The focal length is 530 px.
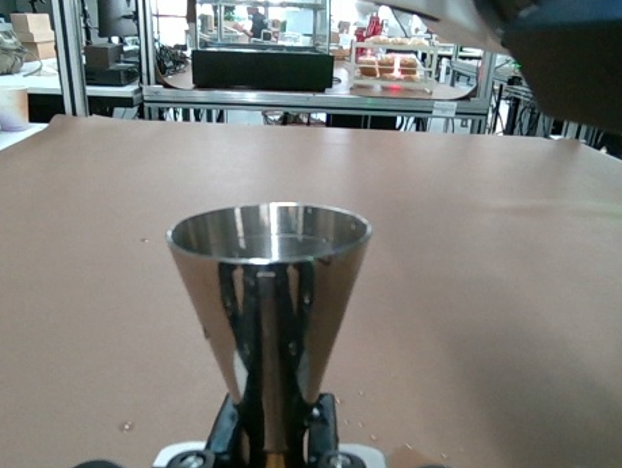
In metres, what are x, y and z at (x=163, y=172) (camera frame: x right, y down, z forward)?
(-0.234, -0.096, 0.832)

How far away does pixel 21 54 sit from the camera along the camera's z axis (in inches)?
79.27

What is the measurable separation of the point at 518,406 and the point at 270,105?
1530 mm

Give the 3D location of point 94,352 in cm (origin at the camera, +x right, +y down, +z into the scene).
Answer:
(-16.1, 8.8, 38.8)

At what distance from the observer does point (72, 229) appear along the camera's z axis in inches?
23.72

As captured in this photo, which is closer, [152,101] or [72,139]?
[72,139]

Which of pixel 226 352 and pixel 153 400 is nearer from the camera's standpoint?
pixel 226 352

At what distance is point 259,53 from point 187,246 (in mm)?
1739

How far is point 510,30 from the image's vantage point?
17.4 cm

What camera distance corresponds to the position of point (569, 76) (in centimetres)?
15.9

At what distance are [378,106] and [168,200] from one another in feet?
4.021

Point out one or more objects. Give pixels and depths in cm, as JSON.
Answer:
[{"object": "jigger", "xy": [270, 299], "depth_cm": 10.2}]

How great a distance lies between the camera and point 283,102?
5.763 feet

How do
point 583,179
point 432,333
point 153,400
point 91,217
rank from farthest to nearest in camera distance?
point 583,179 > point 91,217 > point 432,333 > point 153,400

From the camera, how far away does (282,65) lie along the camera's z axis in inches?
69.81

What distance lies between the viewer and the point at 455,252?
23.32 inches

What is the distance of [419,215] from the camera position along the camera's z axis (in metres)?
0.705

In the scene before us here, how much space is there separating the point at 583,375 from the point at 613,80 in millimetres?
312
